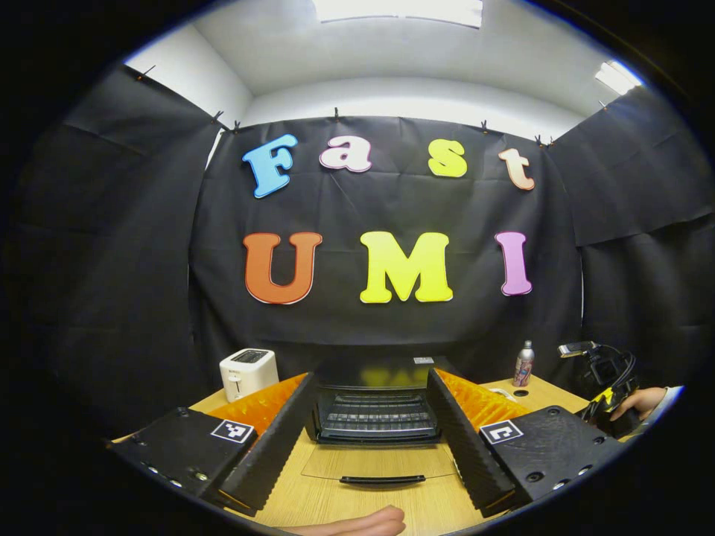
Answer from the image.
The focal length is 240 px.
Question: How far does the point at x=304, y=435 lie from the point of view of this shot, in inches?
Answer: ~16.3 in

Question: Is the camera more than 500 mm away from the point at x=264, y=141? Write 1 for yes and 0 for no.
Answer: 1

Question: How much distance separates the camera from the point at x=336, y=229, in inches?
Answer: ~35.5 in

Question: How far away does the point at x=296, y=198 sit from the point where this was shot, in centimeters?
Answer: ~91.8 cm

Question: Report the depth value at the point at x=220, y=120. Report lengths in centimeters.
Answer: ~88.8 cm

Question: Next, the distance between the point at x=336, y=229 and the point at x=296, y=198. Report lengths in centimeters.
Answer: ~23.1 cm

